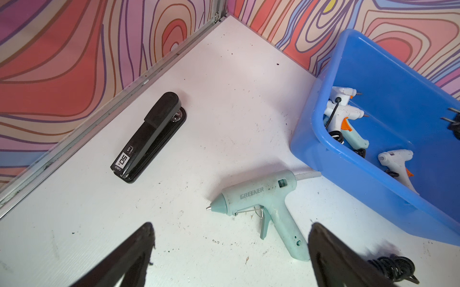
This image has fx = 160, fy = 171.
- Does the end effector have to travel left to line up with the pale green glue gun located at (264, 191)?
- no
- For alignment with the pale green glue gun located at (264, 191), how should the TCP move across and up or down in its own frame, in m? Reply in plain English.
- To line the gripper up with the pale green glue gun located at (264, 191) in its own frame, it should move 0.057 m right and 0.108 m down.
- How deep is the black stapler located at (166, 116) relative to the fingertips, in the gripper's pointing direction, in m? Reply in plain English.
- The fingertips would draw level with the black stapler located at (166, 116) after a forward move of 0.185 m.
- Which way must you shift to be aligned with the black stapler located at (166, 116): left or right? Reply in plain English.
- The black stapler located at (166, 116) lies to the gripper's left.
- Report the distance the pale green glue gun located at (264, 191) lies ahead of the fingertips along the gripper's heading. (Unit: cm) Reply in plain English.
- Counting only the direction the gripper points, the pale green glue gun located at (264, 191) is ahead of the jaw tips by 14.6 cm.
